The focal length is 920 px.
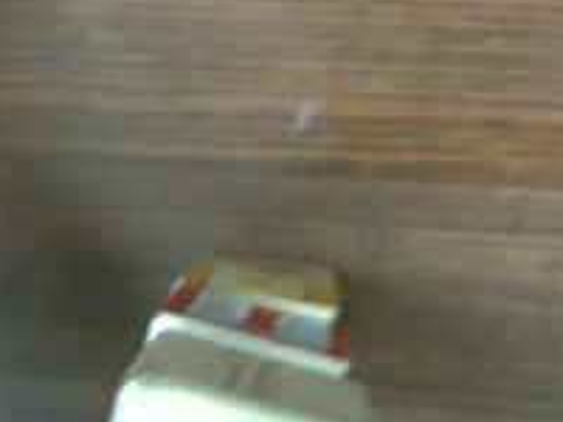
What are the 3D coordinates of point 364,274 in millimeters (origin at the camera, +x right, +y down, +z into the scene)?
(20, 16, 223)

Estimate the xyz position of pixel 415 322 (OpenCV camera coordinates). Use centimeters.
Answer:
(3.2, 2.7, 22.4)

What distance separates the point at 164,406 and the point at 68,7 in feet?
0.451

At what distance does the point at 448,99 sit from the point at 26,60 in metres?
0.102

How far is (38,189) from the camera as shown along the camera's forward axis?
22.5 cm

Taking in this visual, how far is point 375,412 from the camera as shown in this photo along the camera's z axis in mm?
225

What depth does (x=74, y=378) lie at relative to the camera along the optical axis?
22.8cm

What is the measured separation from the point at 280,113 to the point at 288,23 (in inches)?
0.83

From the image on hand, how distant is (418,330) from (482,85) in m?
0.060

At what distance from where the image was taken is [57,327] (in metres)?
0.228

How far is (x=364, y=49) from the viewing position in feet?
0.719

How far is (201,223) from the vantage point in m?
0.224

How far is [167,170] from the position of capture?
0.223 m

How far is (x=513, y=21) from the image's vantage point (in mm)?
217

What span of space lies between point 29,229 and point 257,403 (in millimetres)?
127

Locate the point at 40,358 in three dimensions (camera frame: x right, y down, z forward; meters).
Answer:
(-0.062, 0.038, 0.228)

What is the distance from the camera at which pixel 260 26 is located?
0.220 metres
